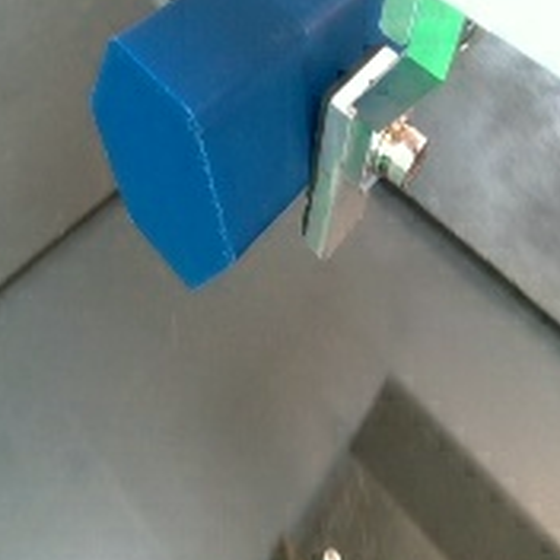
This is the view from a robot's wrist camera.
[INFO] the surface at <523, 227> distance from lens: 35 cm
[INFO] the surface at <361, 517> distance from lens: 27 cm
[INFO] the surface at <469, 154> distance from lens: 36 cm
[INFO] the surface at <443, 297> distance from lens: 35 cm
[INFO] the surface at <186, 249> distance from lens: 12 cm
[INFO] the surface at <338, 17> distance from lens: 12 cm
